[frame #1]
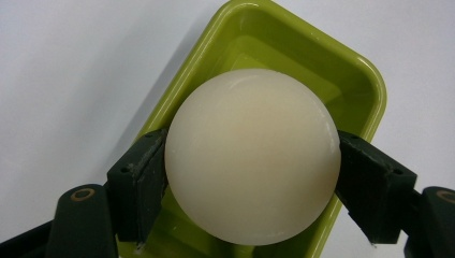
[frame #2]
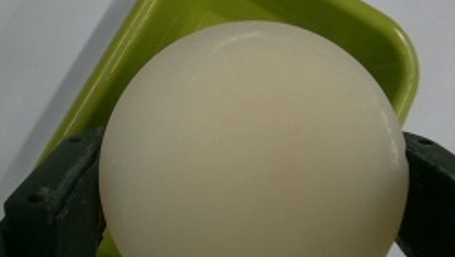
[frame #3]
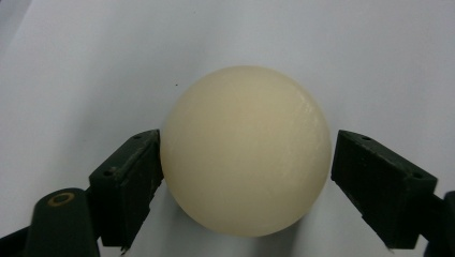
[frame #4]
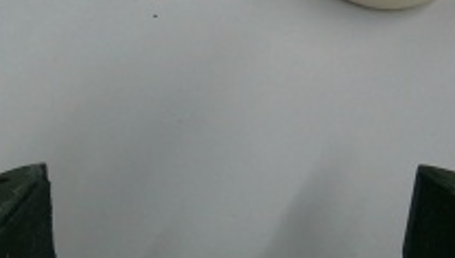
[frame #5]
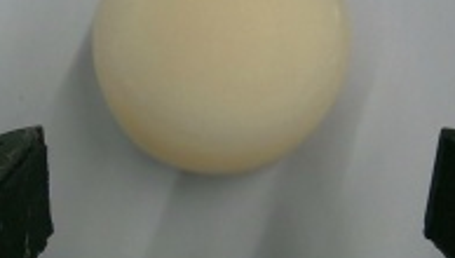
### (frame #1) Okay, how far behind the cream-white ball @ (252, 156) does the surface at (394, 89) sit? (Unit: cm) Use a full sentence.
The extra depth of the surface at (394, 89) over the cream-white ball @ (252, 156) is 7.8 cm.

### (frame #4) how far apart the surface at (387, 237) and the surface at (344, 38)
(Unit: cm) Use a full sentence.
The surface at (387, 237) and the surface at (344, 38) sit about 7.3 cm from each other.

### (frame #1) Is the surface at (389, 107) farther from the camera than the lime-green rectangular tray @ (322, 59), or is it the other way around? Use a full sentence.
Between the surface at (389, 107) and the lime-green rectangular tray @ (322, 59), the greater distance from the camera belongs to the surface at (389, 107).

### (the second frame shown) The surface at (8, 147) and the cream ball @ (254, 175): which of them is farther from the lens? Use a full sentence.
When the surface at (8, 147) and the cream ball @ (254, 175) are compared by camera distance, the farther is the surface at (8, 147).

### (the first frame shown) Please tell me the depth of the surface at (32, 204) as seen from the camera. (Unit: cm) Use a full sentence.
The surface at (32, 204) is at a depth of 12.0 cm.

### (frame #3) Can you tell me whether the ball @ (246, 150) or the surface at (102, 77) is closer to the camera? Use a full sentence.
From the camera's viewpoint, the closer of the ball @ (246, 150) and the surface at (102, 77) is the ball @ (246, 150).

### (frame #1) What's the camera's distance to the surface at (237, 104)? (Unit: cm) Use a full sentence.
Looking through the camera, the surface at (237, 104) is about 7.7 cm away.

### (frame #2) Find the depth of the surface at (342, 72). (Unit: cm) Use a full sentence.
From where the picture was taken, the surface at (342, 72) is about 7.9 cm away.

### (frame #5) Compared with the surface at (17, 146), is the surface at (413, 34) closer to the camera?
No.

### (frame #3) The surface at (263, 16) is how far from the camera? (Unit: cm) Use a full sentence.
Looking through the camera, the surface at (263, 16) is about 13.1 cm away.

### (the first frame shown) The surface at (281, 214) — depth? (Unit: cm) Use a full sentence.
In camera coordinates, the surface at (281, 214) has a depth of 7.7 cm.

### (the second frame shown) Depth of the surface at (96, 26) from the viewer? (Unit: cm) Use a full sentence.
The scene depth at the surface at (96, 26) is 15.0 cm.

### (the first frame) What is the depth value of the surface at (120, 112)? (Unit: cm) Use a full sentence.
The z-distance from the camera to the surface at (120, 112) is 13.0 cm.

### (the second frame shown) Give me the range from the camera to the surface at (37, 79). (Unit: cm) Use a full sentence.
In camera coordinates, the surface at (37, 79) has a depth of 14.3 cm.

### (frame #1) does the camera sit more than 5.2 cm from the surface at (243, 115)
Yes.

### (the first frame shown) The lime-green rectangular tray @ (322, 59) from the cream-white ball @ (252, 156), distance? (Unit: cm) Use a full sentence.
Going straight from the lime-green rectangular tray @ (322, 59) to the cream-white ball @ (252, 156) covers 7.3 cm.

